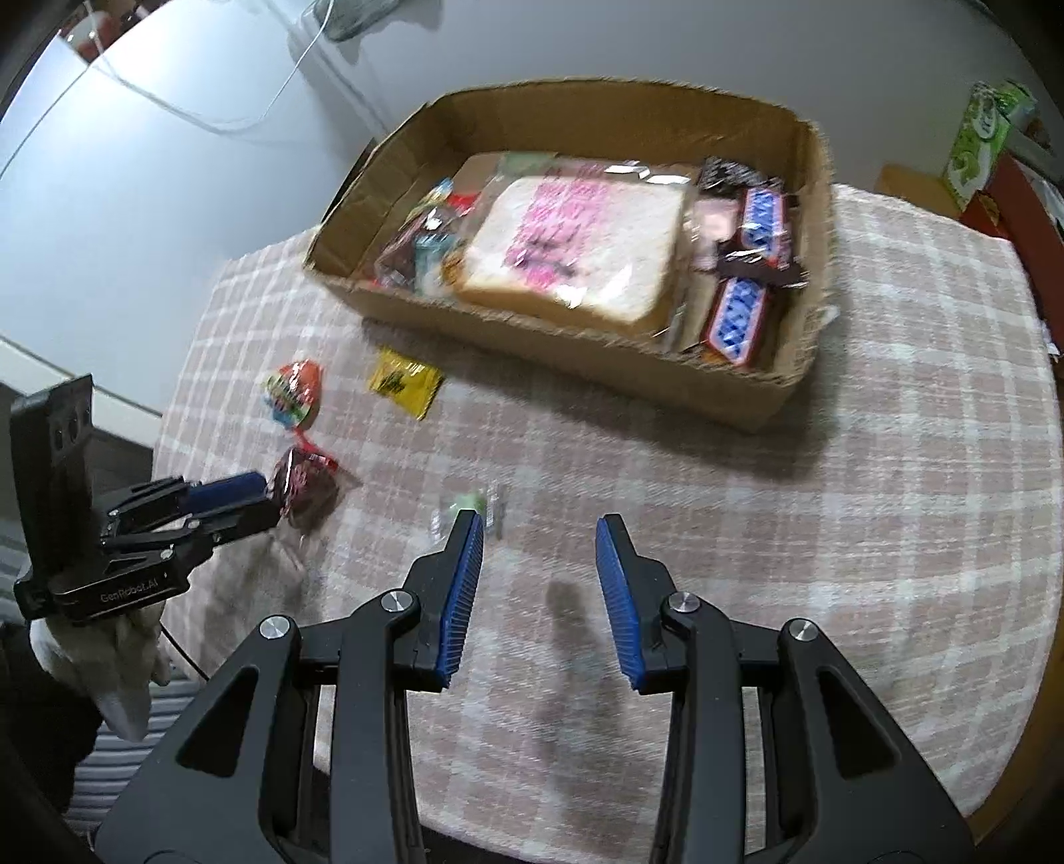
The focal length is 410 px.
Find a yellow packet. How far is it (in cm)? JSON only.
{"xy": [407, 382], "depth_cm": 21.8}
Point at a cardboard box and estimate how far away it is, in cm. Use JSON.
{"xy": [659, 124], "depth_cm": 18.9}
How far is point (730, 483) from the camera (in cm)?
16.0
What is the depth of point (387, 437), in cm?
22.0
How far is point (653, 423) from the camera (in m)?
0.178
